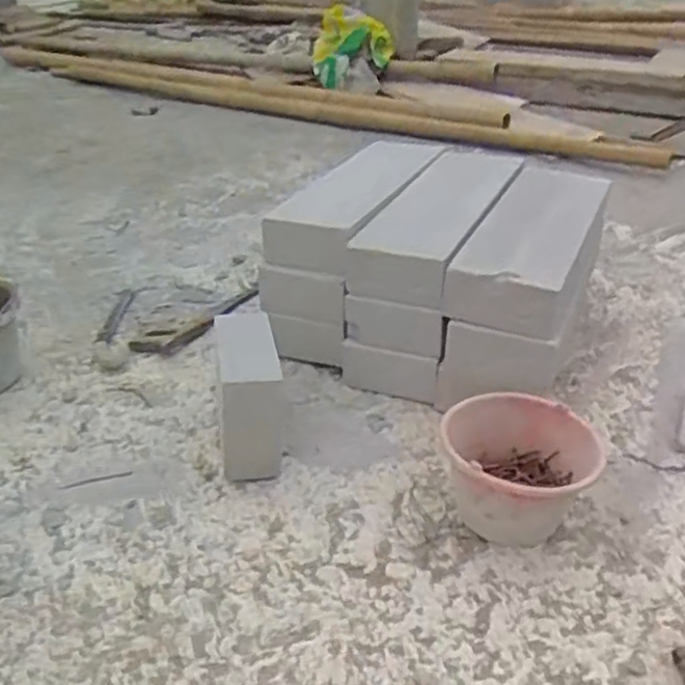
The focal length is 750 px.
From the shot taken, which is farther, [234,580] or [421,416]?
[421,416]

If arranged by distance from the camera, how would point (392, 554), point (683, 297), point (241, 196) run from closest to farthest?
point (392, 554) → point (683, 297) → point (241, 196)

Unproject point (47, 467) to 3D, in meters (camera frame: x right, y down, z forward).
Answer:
(-0.515, 0.218, 1.289)

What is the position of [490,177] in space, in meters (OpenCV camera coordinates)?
(0.353, -0.393, 1.823)

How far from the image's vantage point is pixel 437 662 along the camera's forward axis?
1013 millimetres

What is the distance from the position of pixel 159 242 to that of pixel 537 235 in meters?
1.091

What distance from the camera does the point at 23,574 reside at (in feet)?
3.607

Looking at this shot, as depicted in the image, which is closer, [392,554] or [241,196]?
[392,554]

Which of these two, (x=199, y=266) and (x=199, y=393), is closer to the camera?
(x=199, y=393)

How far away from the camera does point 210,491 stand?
127.3cm

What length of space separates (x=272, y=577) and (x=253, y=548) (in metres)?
0.065

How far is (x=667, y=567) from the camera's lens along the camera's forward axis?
1.161 m

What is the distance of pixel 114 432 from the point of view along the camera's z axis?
138.5 centimetres

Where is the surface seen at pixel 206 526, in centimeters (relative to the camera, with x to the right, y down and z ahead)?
(-22.1, 29.8, 119.9)

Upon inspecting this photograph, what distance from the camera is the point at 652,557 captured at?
46.38 inches

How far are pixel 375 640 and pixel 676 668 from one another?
0.404m

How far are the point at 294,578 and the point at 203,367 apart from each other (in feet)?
1.943

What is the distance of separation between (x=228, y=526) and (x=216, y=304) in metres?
0.741

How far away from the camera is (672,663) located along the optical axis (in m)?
1.015

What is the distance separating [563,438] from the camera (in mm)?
1231

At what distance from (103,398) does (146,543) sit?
405mm

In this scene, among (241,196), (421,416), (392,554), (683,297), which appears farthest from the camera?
(241,196)

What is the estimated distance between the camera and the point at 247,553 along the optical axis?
1162 mm
